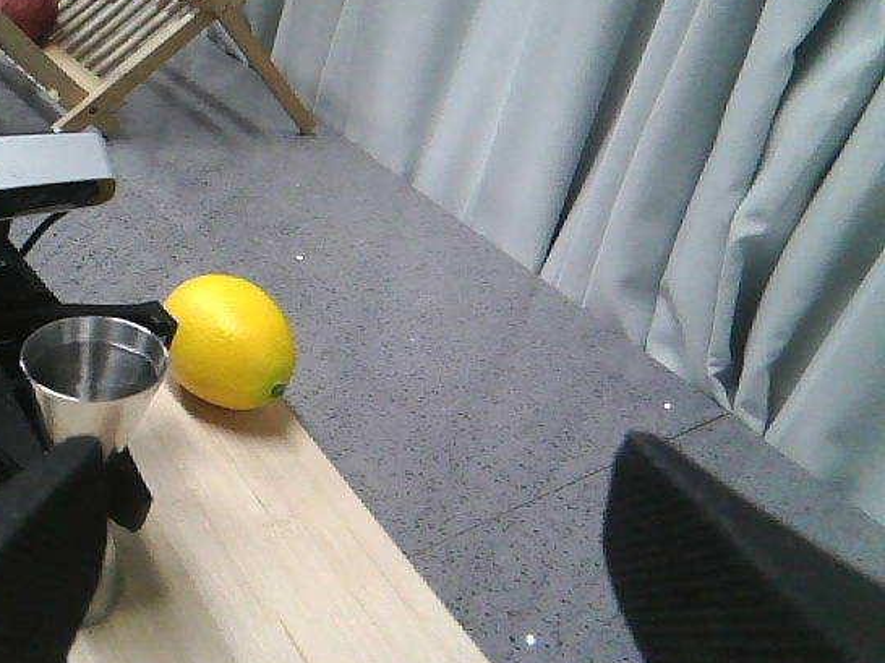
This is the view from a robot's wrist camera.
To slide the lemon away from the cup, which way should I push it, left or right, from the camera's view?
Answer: right
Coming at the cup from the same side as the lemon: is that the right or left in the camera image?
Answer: right
